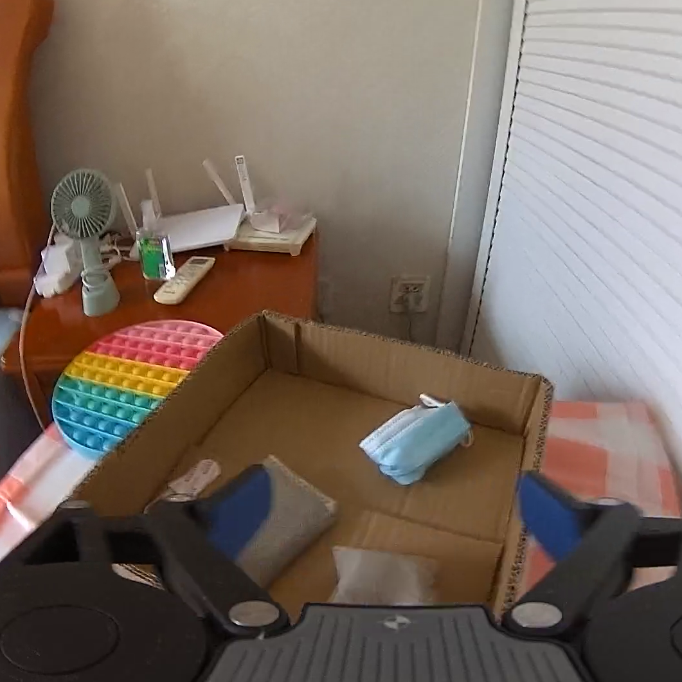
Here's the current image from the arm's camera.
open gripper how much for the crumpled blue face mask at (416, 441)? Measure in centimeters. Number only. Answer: 4.5
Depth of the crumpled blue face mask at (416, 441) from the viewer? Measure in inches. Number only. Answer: 13.1
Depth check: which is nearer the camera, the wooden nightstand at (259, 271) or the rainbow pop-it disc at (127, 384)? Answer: rainbow pop-it disc
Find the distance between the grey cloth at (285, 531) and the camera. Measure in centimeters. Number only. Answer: 28.4
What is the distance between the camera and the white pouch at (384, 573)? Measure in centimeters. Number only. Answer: 27.4
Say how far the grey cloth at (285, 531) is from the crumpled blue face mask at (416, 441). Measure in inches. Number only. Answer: 4.3
